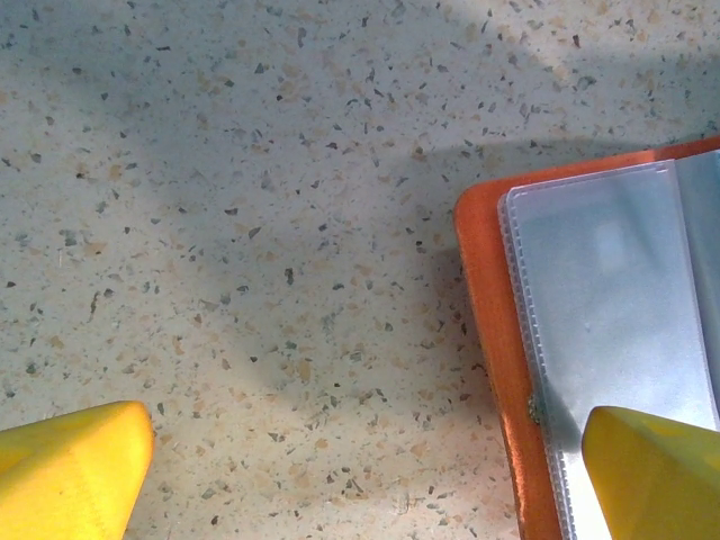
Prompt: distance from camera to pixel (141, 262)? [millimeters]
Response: 108 millimeters

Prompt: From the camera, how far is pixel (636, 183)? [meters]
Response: 0.107 meters

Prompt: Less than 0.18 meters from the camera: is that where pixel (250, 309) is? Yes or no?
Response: Yes

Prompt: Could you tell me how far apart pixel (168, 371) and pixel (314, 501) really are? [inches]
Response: 2.0 inches

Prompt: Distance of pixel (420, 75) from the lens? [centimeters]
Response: 11.7 centimeters

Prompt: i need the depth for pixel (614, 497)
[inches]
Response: 3.3 inches

